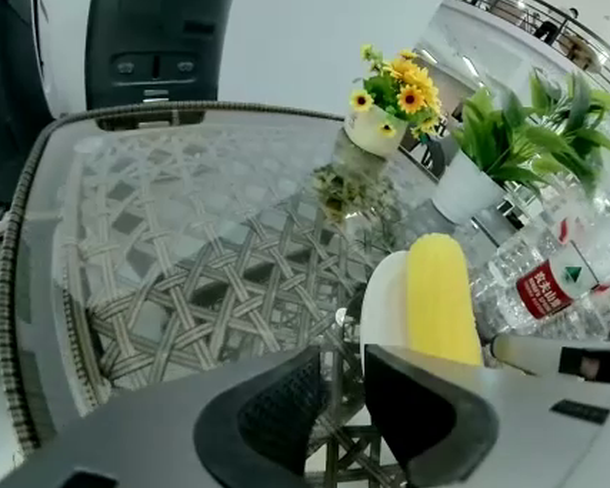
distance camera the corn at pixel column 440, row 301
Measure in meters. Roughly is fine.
That's 0.12 meters.

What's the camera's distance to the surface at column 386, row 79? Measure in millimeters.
Approximately 263 millimeters.

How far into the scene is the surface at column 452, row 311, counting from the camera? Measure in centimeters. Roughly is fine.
The camera is 12 centimeters from the surface at column 452, row 311.

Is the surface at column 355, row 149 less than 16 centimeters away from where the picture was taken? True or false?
false

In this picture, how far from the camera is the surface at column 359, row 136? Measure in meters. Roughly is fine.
Somewhere near 0.35 meters.

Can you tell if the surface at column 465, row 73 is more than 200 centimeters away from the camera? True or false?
true

